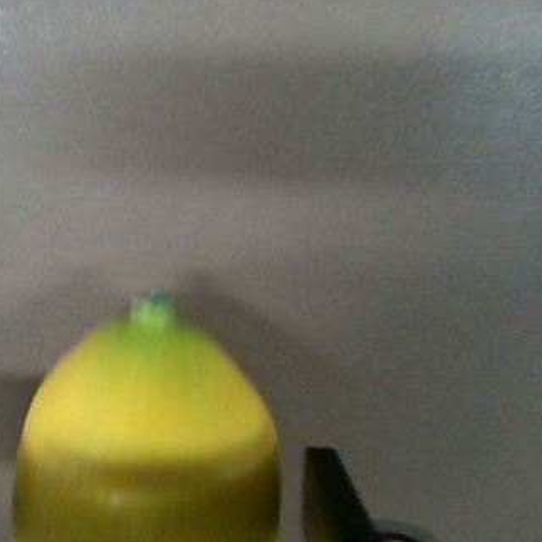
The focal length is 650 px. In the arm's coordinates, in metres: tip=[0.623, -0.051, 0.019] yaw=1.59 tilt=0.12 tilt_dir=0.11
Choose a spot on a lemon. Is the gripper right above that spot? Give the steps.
Lemon: at (146, 477)
Going straight down, the gripper lands at: (142, 488)
Gap right in the image ≈ 0.003 m
Gap up in the image ≈ 0.024 m
Image right, in the arm's axes = (cos(yaw), sin(yaw)) = (cos(1.59), sin(1.59)) = (-0.019, 1.000)
Image up, in the arm's axes = (-sin(yaw), cos(yaw)) = (-1.000, -0.019)
Move = gap right × image right + gap up × image up = 0.003 × (-0.019, 1.000) + 0.024 × (-1.000, -0.019) = (-0.024, 0.003) m
Target = tip + move = (0.623, -0.051) + (-0.024, 0.003) = (0.599, -0.048) m
Length of the move = √((-0.024)² + 0.003²) = 0.024 m
Lined up (within 0.02 m)? 0.024 ≥ 0.02, so no
